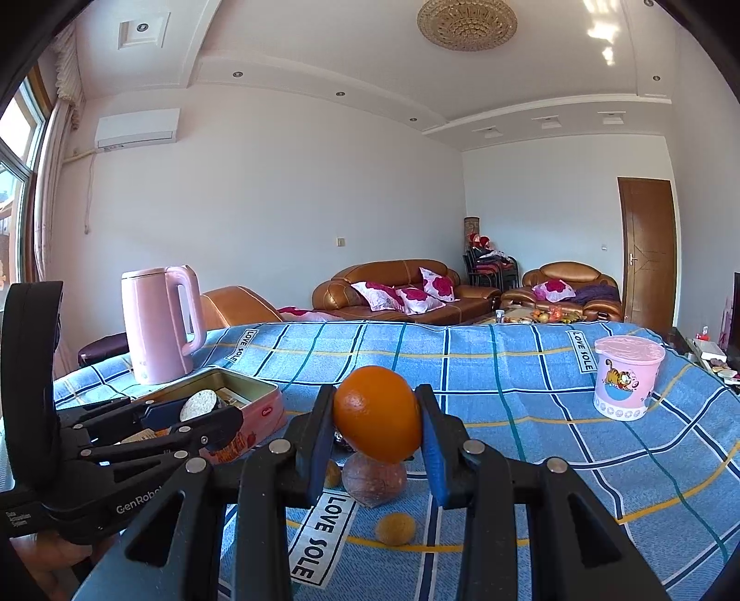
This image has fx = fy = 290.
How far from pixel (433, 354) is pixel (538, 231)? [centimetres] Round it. About 408 centimetres
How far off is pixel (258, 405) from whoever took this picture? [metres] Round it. About 0.28 metres
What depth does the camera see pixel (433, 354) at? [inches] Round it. About 17 inches
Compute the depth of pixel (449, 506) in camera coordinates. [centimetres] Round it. About 6 centimetres
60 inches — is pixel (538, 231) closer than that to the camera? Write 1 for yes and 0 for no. 0
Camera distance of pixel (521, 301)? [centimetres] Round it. About 300 centimetres
